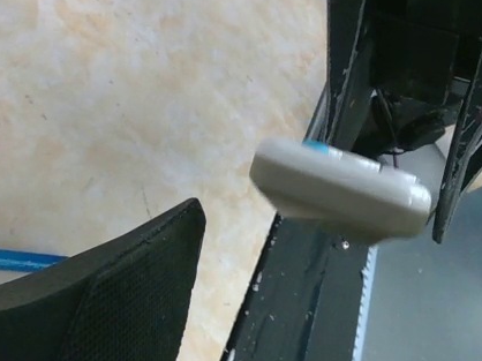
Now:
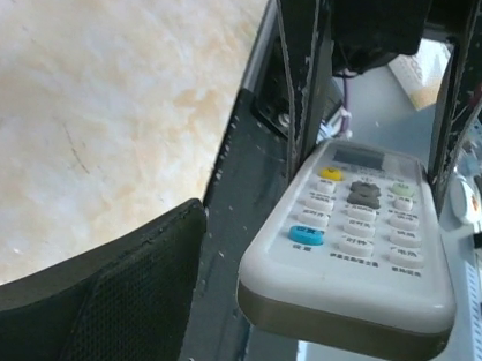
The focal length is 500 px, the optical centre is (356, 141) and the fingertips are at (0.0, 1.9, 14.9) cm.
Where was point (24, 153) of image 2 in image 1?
[107, 210]
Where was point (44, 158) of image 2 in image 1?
[122, 215]
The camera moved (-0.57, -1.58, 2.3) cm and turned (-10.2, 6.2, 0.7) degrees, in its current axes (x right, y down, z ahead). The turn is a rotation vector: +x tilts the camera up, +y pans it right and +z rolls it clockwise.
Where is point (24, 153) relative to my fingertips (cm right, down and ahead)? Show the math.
Same point in image 1: (107, 210)
Lens distortion: small
Corrected for the turn = (107, 210) rotated by (10.2, -6.2, -0.7) degrees = (38, 126)
Disparity in y = 126 - 153 = -27 px
Pixels from centre = 126 - 141 = -15 px
Depth = (focal length * move down - pixels from centre * move ahead) / disparity = (500 * (-1.58) - (-15) * 2.3) / (-27) = (-790 - (-34.5)) / (-27) = -755.5 / (-27) = 28.0 cm
Right of the camera: about -18.8 cm
Down from the camera: about 0.7 cm
Offset = (right, down, depth) - fingertips = (-18.8, 0.7, 28.0) - (0.0, 1.9, 14.9) = (-18.8, -1.2, 13.1) cm
Between the fingers? no
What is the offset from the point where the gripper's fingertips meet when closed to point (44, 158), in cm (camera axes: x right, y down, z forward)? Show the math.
Same point in image 1: (122, 215)
Lens distortion: small
Corrected for the turn = (122, 215) rotated by (10.2, -6.2, -0.7) degrees = (56, 130)
Disparity in y = 130 - 158 = -28 px
Pixels from centre = 130 - 141 = -11 px
Depth = (focal length * move down - pixels from centre * move ahead) / disparity = (500 * (-1.58) - (-11) * 2.3) / (-28) = (-790 - (-25.3)) / (-28) = -764.7 / (-28) = 27.3 cm
Right of the camera: about -17.2 cm
Down from the camera: about 0.9 cm
Offset = (right, down, depth) - fingertips = (-17.2, 0.9, 27.3) - (0.0, 1.9, 14.9) = (-17.2, -1.0, 12.4) cm
Between the fingers? no
